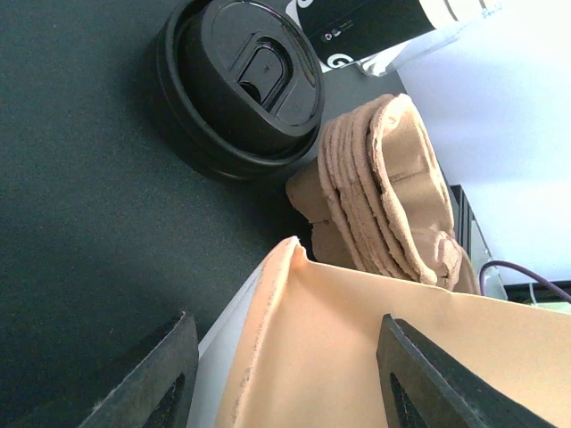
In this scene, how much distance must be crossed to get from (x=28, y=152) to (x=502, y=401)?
146mm

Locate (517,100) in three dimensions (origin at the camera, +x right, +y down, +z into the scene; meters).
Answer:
(0.325, -0.164, 0.486)

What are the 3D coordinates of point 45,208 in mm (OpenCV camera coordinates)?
(-82, -3, 118)

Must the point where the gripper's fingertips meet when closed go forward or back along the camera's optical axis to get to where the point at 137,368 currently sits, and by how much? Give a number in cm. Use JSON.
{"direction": "back", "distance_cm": 3.1}

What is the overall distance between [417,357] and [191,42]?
138 millimetres

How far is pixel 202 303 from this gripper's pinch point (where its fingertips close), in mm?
73

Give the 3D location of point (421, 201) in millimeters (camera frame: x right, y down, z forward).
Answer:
(93, -11, 242)

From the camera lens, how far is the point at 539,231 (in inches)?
24.28

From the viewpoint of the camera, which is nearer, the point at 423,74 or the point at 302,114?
the point at 302,114

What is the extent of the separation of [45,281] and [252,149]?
9.4cm

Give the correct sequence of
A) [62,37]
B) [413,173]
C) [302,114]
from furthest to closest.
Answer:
[413,173], [302,114], [62,37]

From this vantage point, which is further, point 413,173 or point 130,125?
point 413,173

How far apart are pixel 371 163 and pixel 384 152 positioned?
0.082 metres

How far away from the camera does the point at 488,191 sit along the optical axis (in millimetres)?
599

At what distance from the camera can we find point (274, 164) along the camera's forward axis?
16.6 cm

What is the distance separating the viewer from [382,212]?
168mm

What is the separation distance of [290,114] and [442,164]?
0.507 m

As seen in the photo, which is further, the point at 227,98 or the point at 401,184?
the point at 401,184

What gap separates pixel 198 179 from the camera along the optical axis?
171mm

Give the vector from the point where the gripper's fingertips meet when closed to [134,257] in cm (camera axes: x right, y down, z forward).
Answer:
(-6.1, -1.7, 4.2)

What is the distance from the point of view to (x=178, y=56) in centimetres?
14.4

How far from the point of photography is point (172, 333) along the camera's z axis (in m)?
0.081

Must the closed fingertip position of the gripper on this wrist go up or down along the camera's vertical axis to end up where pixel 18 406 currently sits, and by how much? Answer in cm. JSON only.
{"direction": "down", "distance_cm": 2.3}

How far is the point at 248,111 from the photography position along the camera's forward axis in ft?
0.465

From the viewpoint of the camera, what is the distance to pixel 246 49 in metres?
0.152

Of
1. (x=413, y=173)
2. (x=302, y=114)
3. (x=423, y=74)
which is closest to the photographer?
(x=302, y=114)

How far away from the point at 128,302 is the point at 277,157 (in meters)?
0.091
